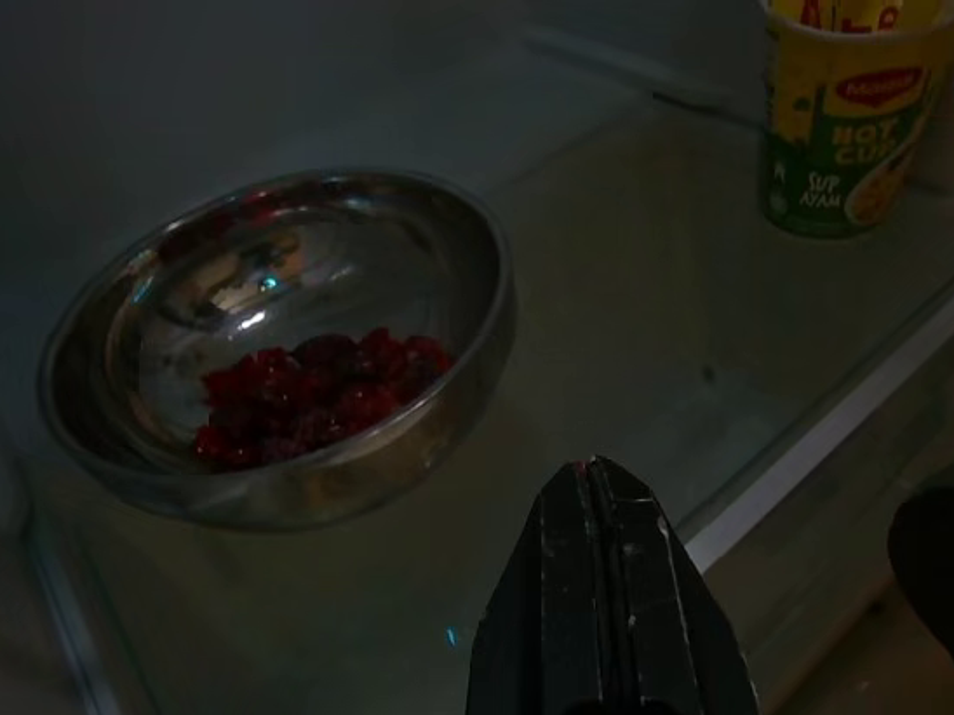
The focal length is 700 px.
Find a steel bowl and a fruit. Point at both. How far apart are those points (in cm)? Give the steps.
Steel bowl: pixel (300, 256), depth ~ 30.5 cm
Fruit: pixel (284, 404), depth ~ 28.2 cm
Gap in the image plane ~ 6.5 cm
Depth gap = 30.5 - 28.2 = 2.3 cm
Total distance = sqrt(gap in the image plane**2 + depth gap**2) = sqrt(6.5**2 + 2.3**2) = 6.9 cm
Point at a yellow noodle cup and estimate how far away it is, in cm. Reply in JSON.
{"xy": [852, 94], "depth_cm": 28.6}
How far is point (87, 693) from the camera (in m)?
0.248
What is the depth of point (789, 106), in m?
0.307
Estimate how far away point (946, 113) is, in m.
0.346
